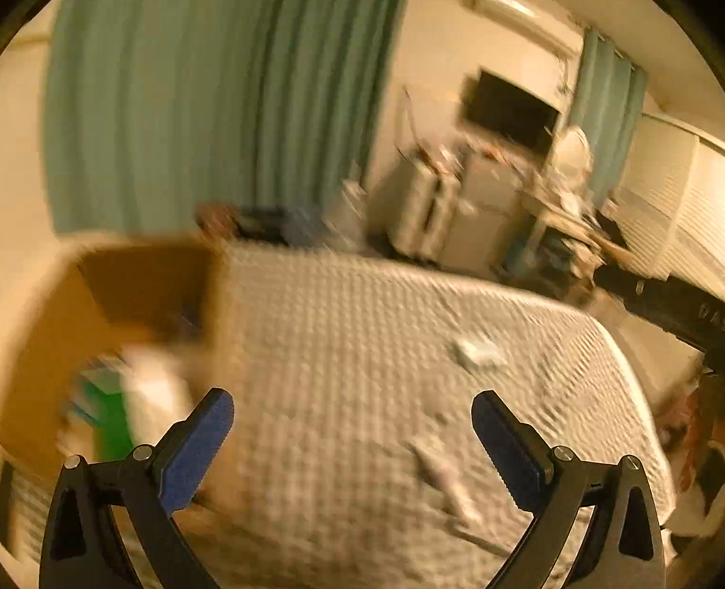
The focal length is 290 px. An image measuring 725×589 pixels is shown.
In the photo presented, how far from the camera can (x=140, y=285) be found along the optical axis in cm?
29.3

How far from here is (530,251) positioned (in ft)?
5.553

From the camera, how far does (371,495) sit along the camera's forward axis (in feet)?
0.806

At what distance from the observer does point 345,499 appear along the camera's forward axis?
23.8cm

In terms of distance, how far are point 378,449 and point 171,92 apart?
127.5 cm

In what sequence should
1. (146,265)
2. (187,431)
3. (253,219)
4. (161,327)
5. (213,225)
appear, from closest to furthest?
(187,431)
(146,265)
(161,327)
(213,225)
(253,219)

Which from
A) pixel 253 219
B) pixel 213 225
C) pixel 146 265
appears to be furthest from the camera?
pixel 253 219

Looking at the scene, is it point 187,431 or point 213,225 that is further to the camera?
point 213,225

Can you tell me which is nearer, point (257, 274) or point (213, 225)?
point (257, 274)

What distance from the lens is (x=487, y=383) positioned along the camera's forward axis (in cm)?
39.3

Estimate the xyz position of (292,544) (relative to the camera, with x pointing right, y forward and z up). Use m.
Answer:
(-0.062, 0.187, -0.230)

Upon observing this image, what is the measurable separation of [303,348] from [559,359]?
46.9 centimetres

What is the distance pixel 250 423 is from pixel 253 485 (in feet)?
0.244

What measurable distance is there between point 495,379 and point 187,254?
1.497ft

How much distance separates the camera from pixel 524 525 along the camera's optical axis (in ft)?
0.720

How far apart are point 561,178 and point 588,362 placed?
5.977ft

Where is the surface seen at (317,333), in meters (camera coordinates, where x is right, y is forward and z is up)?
(-0.064, 0.408, -0.055)

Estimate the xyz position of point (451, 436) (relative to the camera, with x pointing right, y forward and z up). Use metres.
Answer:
(0.112, 0.317, -0.175)

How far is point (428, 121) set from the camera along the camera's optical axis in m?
1.632

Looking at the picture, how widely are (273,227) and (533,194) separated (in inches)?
67.87

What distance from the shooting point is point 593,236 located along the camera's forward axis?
124.5cm

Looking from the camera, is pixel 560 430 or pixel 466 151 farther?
pixel 466 151

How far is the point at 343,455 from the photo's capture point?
0.279 meters
